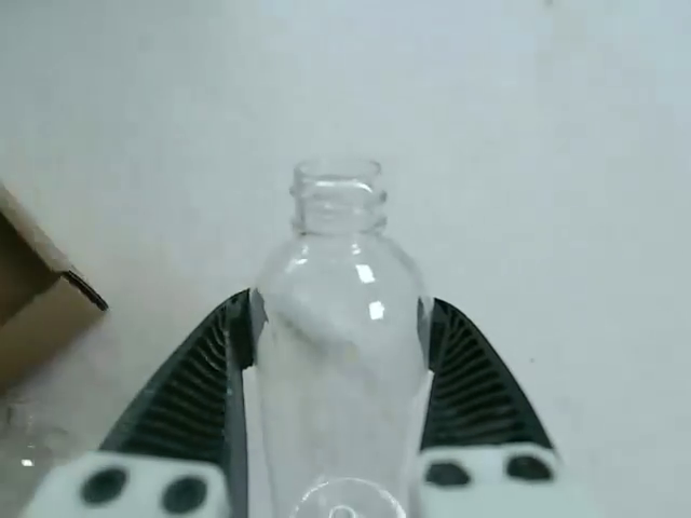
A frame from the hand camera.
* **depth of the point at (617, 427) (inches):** 9.8
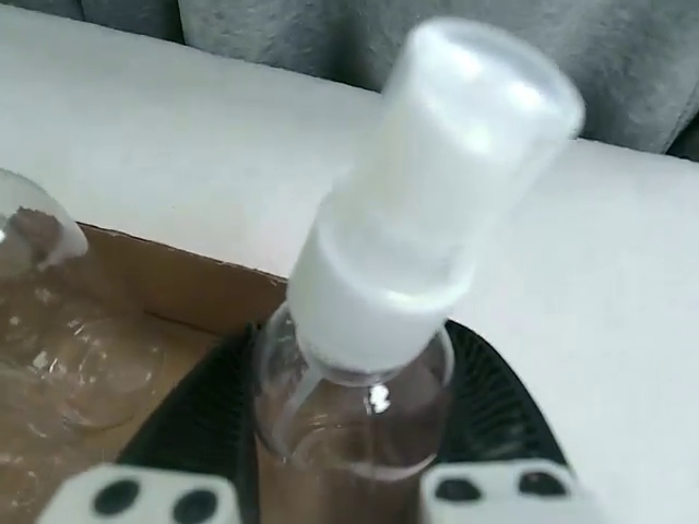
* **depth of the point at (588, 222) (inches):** 8.2
